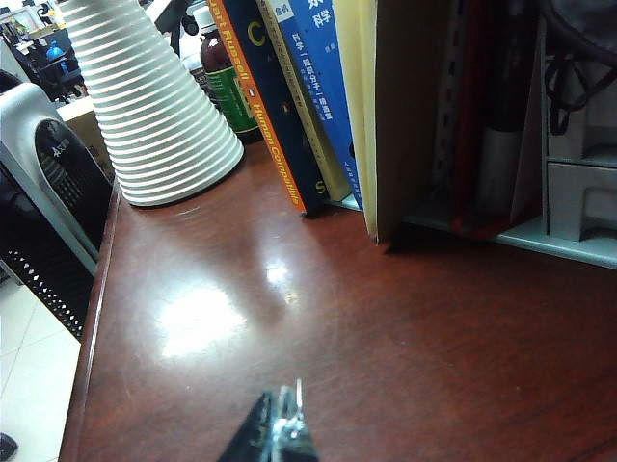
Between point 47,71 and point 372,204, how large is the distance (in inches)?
210.73

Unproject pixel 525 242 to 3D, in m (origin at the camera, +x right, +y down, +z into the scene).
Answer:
(0.146, 0.009, 0.304)

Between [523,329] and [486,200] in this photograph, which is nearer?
[523,329]

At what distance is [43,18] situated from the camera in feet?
18.386

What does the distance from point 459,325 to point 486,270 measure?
5.1cm

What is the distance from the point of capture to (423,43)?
26.8 cm

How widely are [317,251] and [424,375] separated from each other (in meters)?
0.152

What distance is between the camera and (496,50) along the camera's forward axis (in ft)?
0.848

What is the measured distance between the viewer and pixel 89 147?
101.1cm

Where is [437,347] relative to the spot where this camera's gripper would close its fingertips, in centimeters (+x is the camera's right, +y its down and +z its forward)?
(8.3, 3.4, 16.9)

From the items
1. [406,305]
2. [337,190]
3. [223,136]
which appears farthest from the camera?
[223,136]

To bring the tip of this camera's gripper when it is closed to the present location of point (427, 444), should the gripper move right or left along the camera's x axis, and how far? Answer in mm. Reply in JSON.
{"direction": "right", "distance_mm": 66}

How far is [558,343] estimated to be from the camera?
24.3cm

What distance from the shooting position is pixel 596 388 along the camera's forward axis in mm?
218

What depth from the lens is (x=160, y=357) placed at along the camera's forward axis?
0.331 meters

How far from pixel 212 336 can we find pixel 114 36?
34.4 cm

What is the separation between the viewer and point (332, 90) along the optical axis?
1.129ft

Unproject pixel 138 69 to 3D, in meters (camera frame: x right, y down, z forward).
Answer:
(-0.193, -0.176, 0.483)

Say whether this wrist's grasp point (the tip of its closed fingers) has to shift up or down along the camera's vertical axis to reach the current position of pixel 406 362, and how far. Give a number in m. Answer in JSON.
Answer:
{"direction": "down", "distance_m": 0.043}

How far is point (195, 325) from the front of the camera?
0.348 m

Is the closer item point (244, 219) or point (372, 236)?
point (372, 236)

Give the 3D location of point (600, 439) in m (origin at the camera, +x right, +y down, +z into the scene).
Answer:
(0.131, 0.096, 0.199)

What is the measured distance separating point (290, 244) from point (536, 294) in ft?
0.666

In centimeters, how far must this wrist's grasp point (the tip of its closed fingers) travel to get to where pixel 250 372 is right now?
20.8

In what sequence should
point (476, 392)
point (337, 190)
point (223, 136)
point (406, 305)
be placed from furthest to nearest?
point (223, 136) → point (337, 190) → point (406, 305) → point (476, 392)

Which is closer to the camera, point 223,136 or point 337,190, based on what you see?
point 337,190

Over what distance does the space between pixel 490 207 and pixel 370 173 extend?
95 mm
